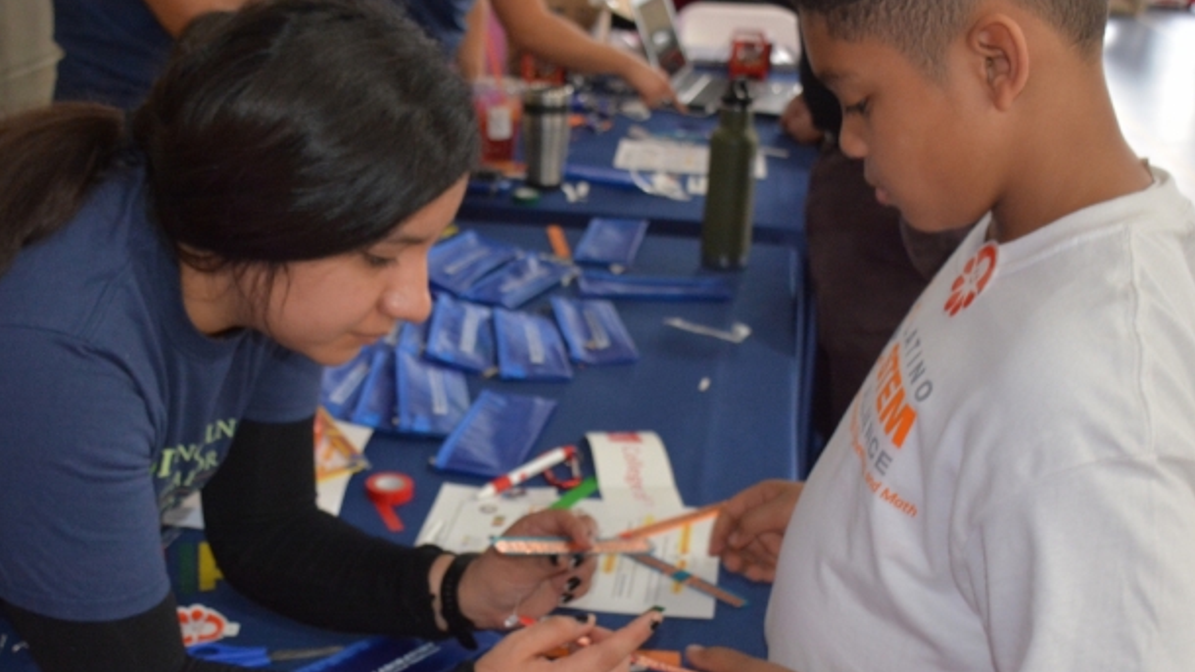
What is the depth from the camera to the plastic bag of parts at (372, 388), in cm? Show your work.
Opposite edges: (392, 348), (367, 426)
Actual span across the line of sight ≈ 11.1 cm
Apparent span = sqrt((392 - 367)^2 + (426 - 348)^2) = 82 px
Focal length ≈ 1250 px
Depth = focal length * actual span / apparent span = 1250 * 11.1 / 82 = 169.2 cm
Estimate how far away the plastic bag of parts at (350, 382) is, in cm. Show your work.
Opposite edges: (380, 344), (337, 419)
Actual span across the line of sight ≈ 12.0 cm
Apparent span = sqrt((380 - 337)^2 + (419 - 344)^2) = 86 px
Depth = focal length * actual span / apparent span = 1250 * 12.0 / 86 = 174.4 cm
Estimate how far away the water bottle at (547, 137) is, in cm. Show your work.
Opposite edges: (547, 86), (547, 189)
Actual span across the line of sight ≈ 21.1 cm
Apparent span = 189 - 86 = 103 px
Depth = focal length * actual span / apparent span = 1250 * 21.1 / 103 = 256.1 cm
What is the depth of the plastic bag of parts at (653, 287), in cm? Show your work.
Opposite edges: (576, 283), (732, 291)
Actual span across the line of sight ≈ 26.6 cm
Apparent span = sqrt((732 - 576)^2 + (291 - 283)^2) = 156 px
Depth = focal length * actual span / apparent span = 1250 * 26.6 / 156 = 213.1 cm
